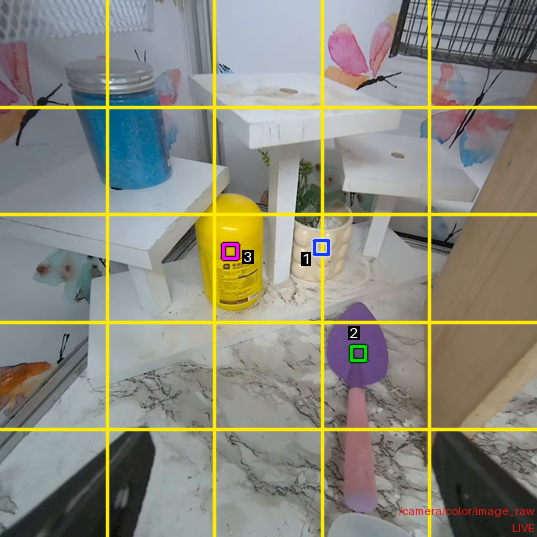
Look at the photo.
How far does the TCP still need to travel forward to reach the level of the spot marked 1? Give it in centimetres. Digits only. 29.1
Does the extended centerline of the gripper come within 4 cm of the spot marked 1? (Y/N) N
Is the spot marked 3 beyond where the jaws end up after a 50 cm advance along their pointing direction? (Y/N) N
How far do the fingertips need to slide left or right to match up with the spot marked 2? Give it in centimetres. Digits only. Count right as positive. +7.7
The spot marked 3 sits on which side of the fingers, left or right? left
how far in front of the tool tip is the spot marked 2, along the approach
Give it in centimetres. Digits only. 21.0
